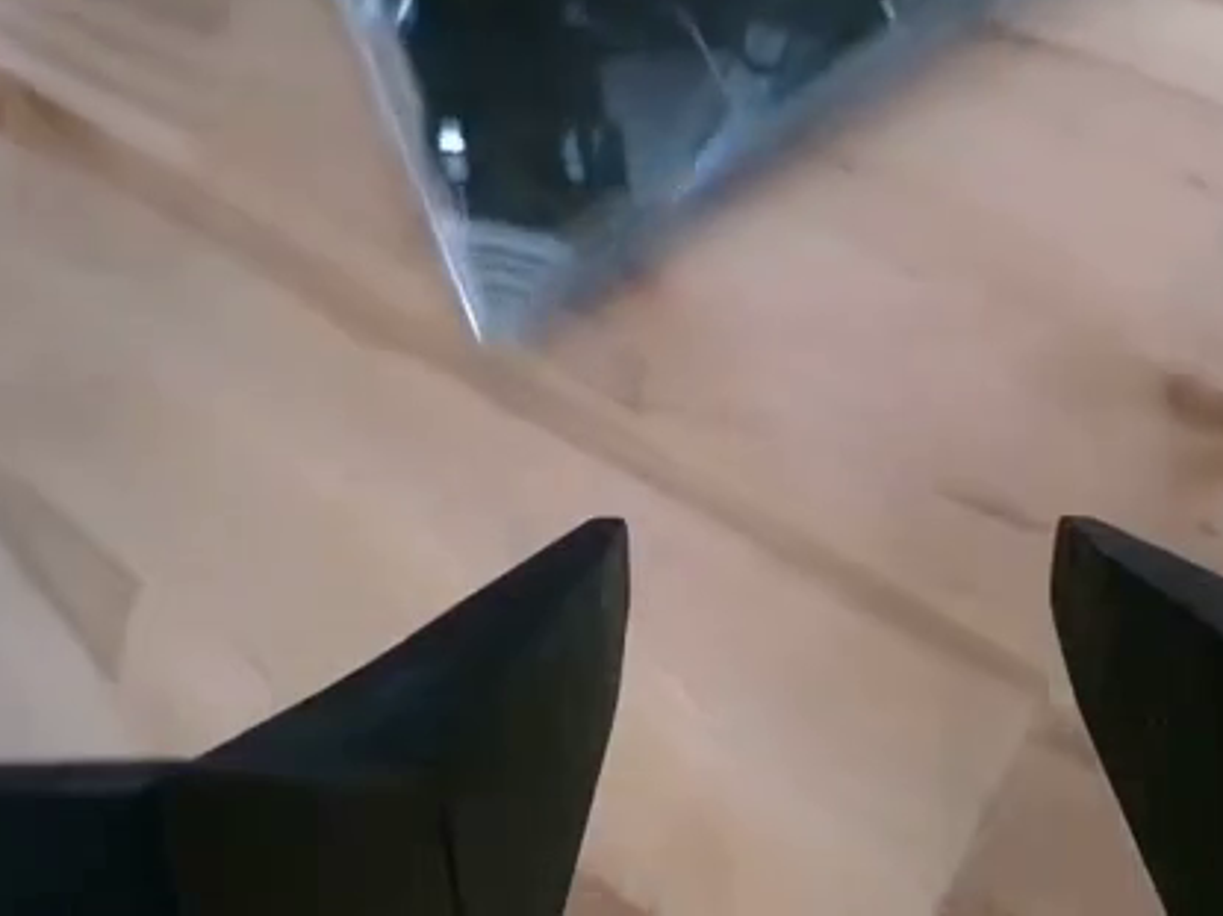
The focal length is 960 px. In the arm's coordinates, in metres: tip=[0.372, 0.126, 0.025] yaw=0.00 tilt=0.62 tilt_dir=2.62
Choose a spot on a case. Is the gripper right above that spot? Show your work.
Case: pixel (620, 13)
Spot straight below the gripper: (948, 506)
Error right in the image ≈ -0.056 m
Error up in the image ≈ 0.077 m
Image right, in the arm's axes = (cos(yaw), sin(yaw)) = (cos(0.00), sin(0.00)) = (1.000, 0.000)
Image up, in the arm's axes = (-sin(yaw), cos(yaw)) = (0.000, 1.000)
Move = error right × image right + error up × image up = -0.056 × (1.000, 0.000) + 0.077 × (0.000, 1.000) = (-0.056, 0.077) m
New position = tip + move = (0.372, 0.126) + (-0.056, 0.077) = (0.316, 0.203) m
Distance to move = √((-0.056)² + 0.077²) = 0.095 m
Lined up (within 0.02 m)? 0.095 ≥ 0.02, so no
